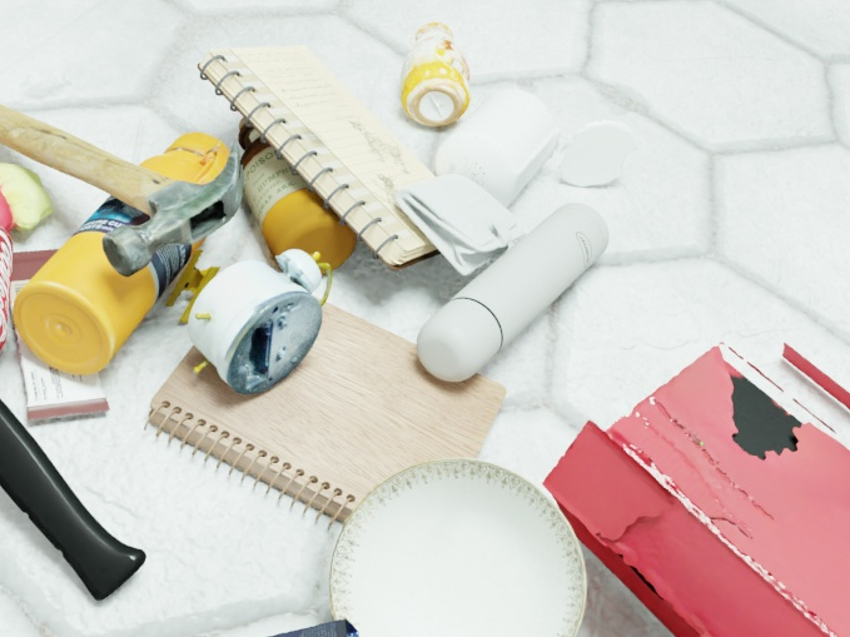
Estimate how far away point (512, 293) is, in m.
0.845
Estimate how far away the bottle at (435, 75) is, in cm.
105.5
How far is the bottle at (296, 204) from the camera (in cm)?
91.9
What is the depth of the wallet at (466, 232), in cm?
88.4
